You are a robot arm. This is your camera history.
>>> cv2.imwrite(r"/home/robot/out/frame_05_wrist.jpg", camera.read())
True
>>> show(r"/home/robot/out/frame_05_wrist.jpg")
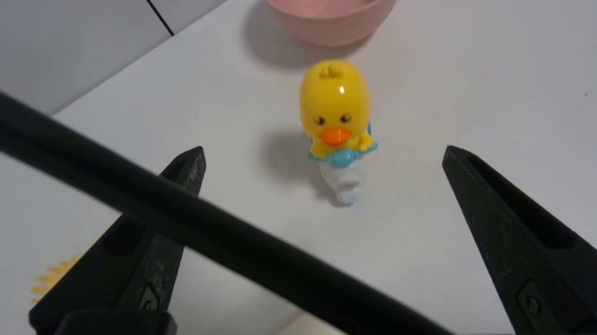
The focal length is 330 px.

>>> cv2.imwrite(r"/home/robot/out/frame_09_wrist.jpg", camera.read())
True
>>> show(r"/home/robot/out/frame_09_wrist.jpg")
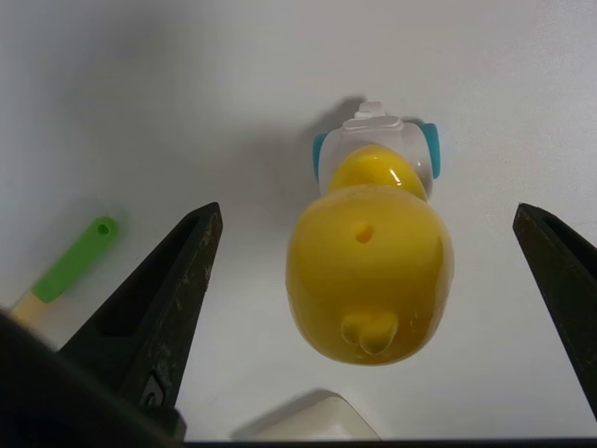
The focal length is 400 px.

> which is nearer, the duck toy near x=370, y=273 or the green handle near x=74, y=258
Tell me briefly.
The duck toy is closer.
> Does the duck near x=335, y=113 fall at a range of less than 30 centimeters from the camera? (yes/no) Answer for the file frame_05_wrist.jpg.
yes
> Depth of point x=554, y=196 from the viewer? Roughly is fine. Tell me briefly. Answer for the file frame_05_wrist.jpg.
26 centimeters from the camera.
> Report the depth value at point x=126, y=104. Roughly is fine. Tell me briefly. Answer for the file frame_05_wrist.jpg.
Roughly 40 centimeters from the viewpoint.
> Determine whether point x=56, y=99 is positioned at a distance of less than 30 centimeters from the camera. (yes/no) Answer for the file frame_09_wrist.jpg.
yes
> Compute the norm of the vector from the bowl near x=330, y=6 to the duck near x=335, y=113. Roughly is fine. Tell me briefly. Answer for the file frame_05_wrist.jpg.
Roughly 24 centimeters in a straight line.
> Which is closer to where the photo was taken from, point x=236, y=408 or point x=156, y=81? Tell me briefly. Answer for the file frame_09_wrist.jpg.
Point x=156, y=81.
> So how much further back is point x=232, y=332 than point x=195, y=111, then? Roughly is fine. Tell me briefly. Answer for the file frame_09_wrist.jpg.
Roughly 4 centimeters farther from the camera.
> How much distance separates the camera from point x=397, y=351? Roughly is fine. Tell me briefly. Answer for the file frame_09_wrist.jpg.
9 centimeters from the camera.
